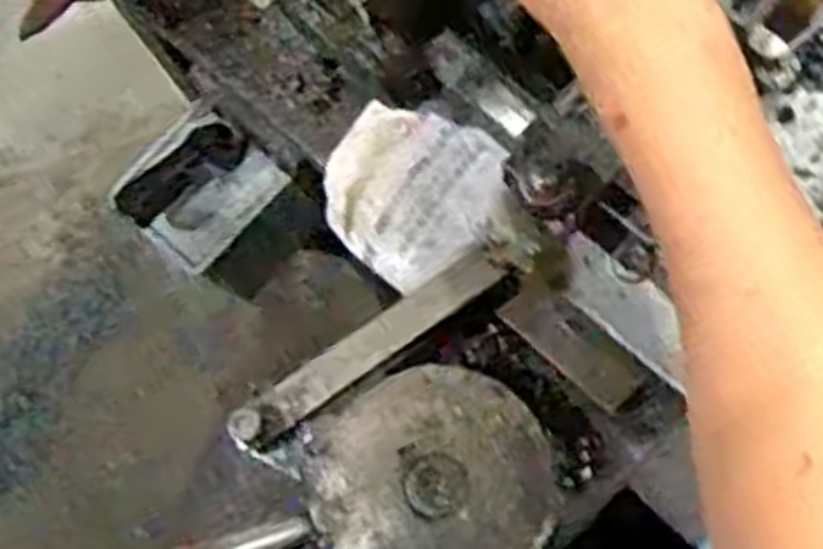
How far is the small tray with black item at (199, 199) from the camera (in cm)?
71.3
